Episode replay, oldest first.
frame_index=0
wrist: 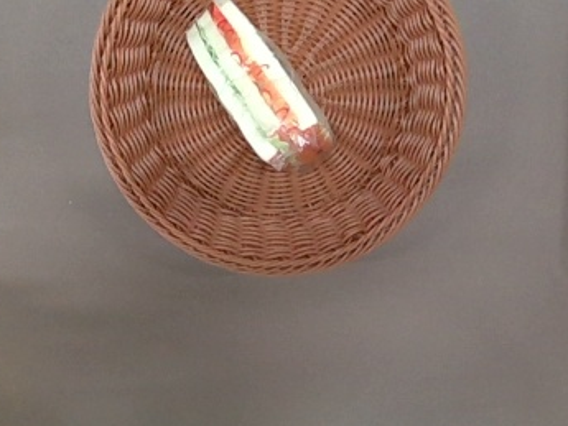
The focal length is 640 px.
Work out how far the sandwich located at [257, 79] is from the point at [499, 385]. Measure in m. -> 0.401
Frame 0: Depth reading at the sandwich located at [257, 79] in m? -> 0.456
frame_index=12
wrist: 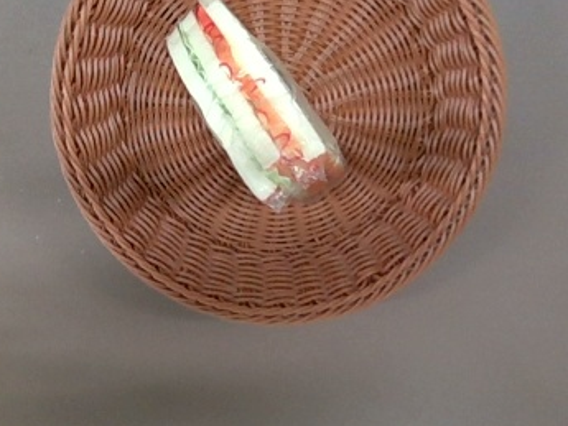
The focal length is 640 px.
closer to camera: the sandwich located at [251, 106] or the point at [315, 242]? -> sandwich located at [251, 106]
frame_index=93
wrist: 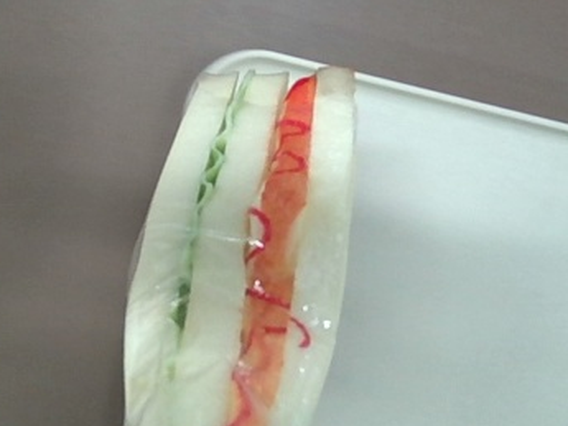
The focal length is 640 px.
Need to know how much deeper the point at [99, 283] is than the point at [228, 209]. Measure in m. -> 0.176
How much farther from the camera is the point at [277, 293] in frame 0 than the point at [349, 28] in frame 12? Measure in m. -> 0.169
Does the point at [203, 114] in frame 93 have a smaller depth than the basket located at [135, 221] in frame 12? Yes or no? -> Yes
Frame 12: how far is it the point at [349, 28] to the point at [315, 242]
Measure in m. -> 0.155
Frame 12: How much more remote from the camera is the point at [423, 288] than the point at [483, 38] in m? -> 0.110
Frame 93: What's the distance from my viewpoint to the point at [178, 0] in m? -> 0.310
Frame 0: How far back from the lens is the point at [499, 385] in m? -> 0.638
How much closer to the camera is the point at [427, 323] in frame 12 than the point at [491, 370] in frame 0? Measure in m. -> 0.115
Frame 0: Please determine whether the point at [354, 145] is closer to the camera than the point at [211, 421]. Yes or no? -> Yes
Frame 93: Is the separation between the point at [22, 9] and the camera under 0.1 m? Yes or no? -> No
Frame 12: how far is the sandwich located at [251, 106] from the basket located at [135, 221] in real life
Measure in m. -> 0.139
